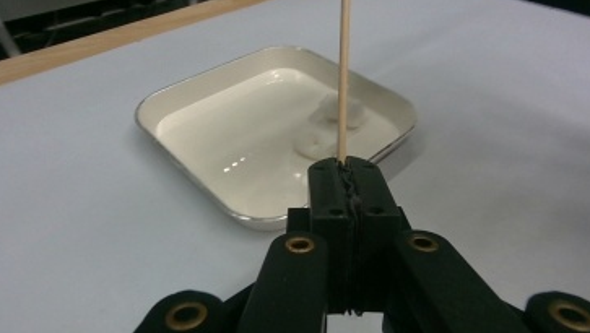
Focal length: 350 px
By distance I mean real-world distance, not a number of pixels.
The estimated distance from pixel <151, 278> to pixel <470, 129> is 22.9 centimeters.
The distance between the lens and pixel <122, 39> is 40.6 centimeters.
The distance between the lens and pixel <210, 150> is 23.8 centimeters.
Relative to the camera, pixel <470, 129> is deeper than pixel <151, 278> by 8.1 centimeters.
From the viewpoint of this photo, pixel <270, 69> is 30.7 centimeters away.
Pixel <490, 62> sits 32.3 centimeters from the camera.
